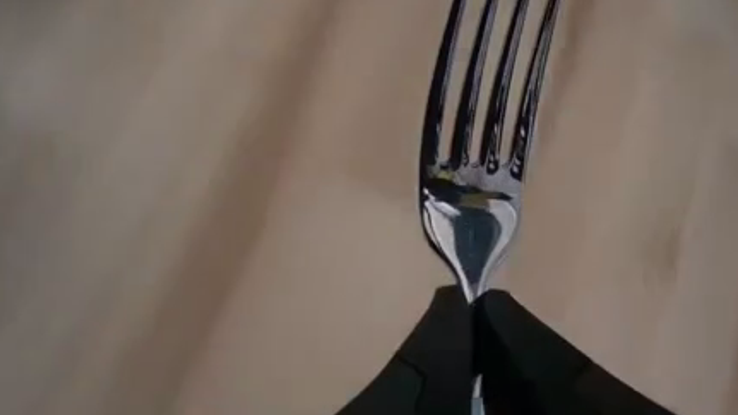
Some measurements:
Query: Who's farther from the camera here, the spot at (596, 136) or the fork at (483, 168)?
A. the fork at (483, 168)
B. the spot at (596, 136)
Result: B.
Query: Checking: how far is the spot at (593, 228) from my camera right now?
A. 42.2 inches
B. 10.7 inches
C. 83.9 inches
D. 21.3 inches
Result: B.
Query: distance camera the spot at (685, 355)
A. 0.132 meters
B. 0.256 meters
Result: B.
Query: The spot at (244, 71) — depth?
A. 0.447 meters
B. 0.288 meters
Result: B.
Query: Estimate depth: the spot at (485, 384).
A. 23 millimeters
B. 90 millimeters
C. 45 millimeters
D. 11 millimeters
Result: B.
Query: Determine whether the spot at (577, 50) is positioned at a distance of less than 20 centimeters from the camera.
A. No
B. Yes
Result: A.
